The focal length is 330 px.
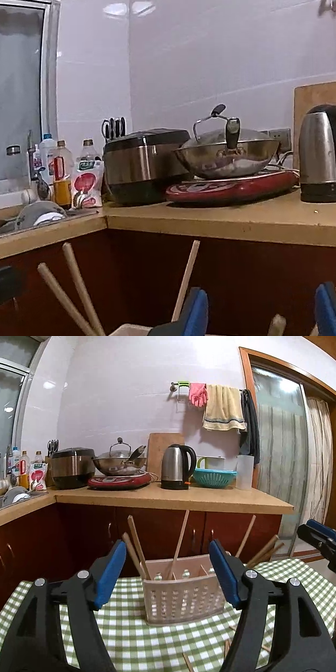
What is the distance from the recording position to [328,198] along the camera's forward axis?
0.690 metres

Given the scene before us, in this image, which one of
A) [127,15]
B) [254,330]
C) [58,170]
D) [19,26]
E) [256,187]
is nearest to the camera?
[254,330]

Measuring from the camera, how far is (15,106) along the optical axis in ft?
5.128

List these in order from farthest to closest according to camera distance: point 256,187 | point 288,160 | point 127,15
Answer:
point 127,15 > point 288,160 > point 256,187

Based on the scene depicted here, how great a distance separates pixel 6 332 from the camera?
2.346ft

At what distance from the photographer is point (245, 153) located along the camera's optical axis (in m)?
0.882

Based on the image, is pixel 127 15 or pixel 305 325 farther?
pixel 127 15

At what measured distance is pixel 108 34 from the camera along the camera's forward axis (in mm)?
1726

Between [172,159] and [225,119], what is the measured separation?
307mm

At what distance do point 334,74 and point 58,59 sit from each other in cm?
124.1

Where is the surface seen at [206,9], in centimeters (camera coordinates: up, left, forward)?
(72.3, -13.2, 139.5)

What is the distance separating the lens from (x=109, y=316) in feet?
3.149

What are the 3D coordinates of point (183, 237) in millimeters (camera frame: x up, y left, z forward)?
(-161, -33, 764)

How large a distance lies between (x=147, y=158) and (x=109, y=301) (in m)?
0.464

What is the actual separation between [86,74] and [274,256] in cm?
138.0

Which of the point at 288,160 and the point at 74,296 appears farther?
the point at 288,160

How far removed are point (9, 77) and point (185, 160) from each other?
1.158 metres

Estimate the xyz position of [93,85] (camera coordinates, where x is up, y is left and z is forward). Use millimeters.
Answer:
(423, 400, 1659)

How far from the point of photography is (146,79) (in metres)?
1.707

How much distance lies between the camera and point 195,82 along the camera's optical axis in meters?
1.455

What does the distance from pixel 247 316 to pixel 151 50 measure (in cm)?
140.7

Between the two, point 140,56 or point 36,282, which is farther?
point 140,56

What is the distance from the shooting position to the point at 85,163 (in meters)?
1.313
